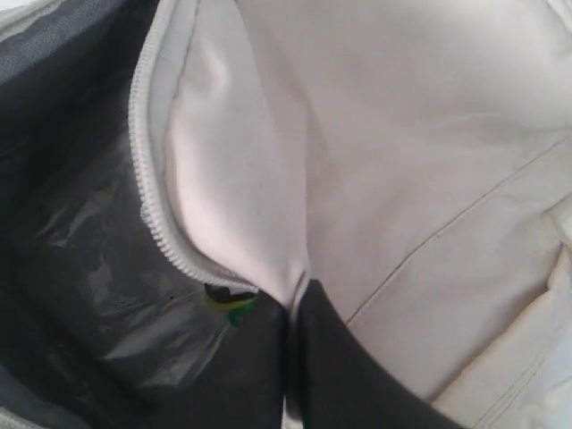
Can you tell how much farther the camera is from the surface at (514, 414) than from the surface at (260, 308)?
(A) 0.178 m
(B) 0.105 m
Answer:
A
which one closer to camera, the surface at (21, 263) or the surface at (323, 239)?
(A) the surface at (21, 263)
(B) the surface at (323, 239)
Answer:
A
How far does the camera sit from the surface at (366, 275)?
(A) 0.260 m
(B) 0.170 m
Answer:
A
Need to know the nearer one: the surface at (267, 308) or the surface at (422, 81).
(A) the surface at (267, 308)
(B) the surface at (422, 81)
Answer:
A
Next, the distance between the surface at (422, 81) and the surface at (21, 263).
(A) 0.470 m
(B) 0.250 m
Answer:
B
what's the real distance the surface at (514, 414) to the surface at (260, 308)
(A) 0.256 m
(B) 0.423 m
(C) 0.699 m
(D) 1.156 m
Answer:
A
